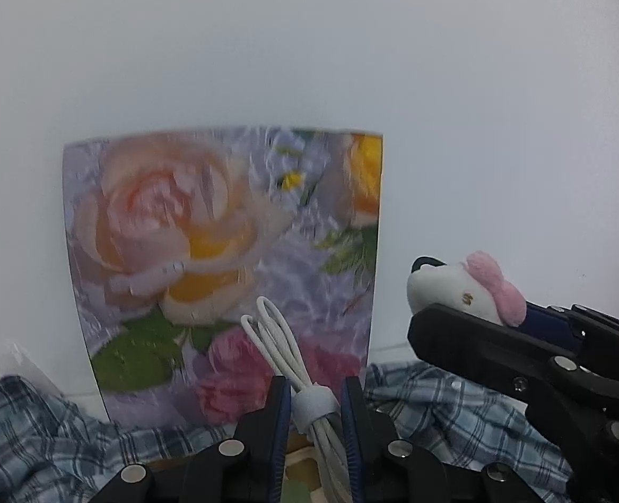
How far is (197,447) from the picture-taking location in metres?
0.264

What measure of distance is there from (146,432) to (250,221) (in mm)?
236

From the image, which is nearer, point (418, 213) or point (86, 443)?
point (86, 443)

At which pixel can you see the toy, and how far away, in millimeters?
[464, 288], 94 millimeters

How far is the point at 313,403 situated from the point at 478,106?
420 millimetres

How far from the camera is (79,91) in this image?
0.702 feet

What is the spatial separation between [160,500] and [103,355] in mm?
266

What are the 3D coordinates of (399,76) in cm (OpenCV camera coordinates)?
(9.7, -19.7, 31.5)

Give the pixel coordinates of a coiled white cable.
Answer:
(309, 395)

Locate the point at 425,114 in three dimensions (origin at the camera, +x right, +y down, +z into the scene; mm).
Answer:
(132, -164, 342)

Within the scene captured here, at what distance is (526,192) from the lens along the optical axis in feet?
1.481

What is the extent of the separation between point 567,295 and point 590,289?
0.200 m

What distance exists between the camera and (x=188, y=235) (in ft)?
0.874

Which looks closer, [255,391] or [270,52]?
[270,52]

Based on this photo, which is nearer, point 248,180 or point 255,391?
point 248,180

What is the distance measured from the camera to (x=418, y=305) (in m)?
0.094

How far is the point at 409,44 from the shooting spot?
0.303 m

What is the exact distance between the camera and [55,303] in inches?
10.42

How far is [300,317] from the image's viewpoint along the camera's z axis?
30.8 centimetres
